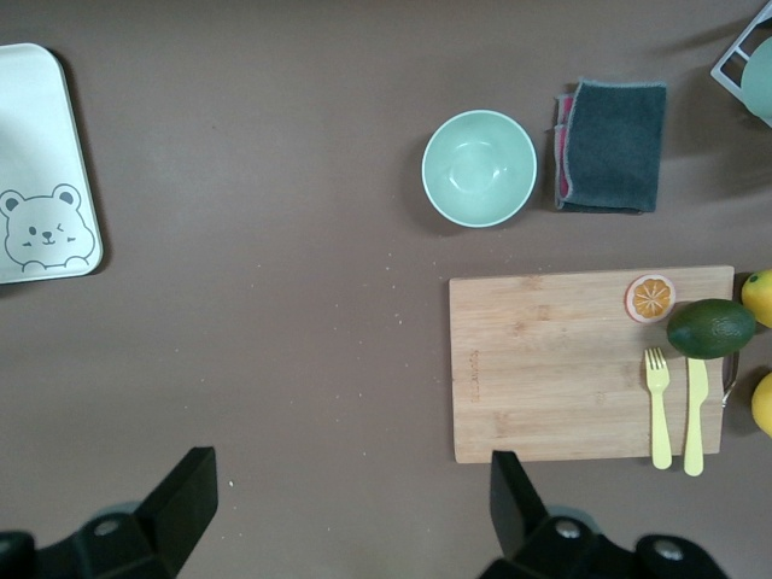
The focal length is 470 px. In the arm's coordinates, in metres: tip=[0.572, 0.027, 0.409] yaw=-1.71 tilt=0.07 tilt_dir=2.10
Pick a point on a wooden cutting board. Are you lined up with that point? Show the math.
Wooden cutting board: at (548, 346)
Spot straight below the gripper: (395, 286)
Error right in the picture ≈ 0.185 m
Error up in the picture ≈ -0.071 m
Picture right, in the arm's axes = (cos(yaw), sin(yaw)) = (cos(-1.71), sin(-1.71)) = (-0.139, -0.990)
Picture up, in the arm's axes = (-sin(yaw), cos(yaw)) = (0.990, -0.139)
Move = error right * picture right + error up * picture up = 0.185 * (-0.139, -0.990) + (-0.071) * (0.990, -0.139) = (-0.096, -0.173) m
Goal = tip + move = (0.572, 0.027) + (-0.096, -0.173) = (0.476, -0.146) m
Length of the move = sqrt((-0.096)^2 + (-0.173)^2) = 0.198 m
Lined up (within 0.02 m)? 0.198 >= 0.02, so no
